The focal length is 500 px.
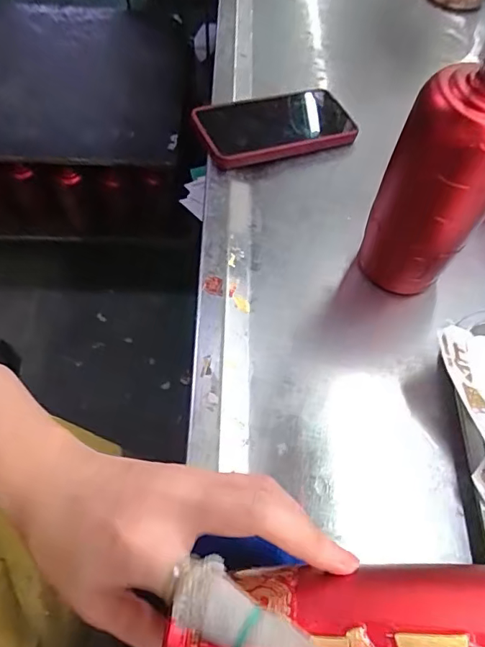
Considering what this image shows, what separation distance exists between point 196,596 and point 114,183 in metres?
1.081

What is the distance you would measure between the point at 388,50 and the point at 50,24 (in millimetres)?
916

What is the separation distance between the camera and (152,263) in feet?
4.109

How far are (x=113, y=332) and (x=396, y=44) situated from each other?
2.703 feet

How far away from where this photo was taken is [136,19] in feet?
4.303

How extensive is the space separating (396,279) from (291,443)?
0.177 metres

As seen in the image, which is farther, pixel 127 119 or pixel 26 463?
pixel 127 119

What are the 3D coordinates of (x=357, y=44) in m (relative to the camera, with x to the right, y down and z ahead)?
(0.195, -0.460, 0.894)

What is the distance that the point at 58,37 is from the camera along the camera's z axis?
1345 mm

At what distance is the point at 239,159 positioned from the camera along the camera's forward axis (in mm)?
512

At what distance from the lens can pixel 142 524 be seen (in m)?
0.214

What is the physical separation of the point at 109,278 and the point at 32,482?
108.6cm

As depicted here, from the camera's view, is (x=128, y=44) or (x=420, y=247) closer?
(x=420, y=247)

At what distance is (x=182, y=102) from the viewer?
1175 mm

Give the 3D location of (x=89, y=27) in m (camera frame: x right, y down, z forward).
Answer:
(-0.377, -0.719, 1.346)

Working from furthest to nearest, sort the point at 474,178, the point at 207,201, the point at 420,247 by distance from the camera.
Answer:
the point at 207,201, the point at 420,247, the point at 474,178

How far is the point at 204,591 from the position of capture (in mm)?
187

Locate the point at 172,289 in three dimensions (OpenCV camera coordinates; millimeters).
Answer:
(-175, -75, 1273)

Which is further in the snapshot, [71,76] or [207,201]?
[71,76]

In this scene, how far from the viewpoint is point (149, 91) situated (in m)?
1.180

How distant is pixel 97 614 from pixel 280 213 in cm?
37.6

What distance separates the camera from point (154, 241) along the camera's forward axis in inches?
48.19

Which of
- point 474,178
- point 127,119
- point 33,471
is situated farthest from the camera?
point 127,119
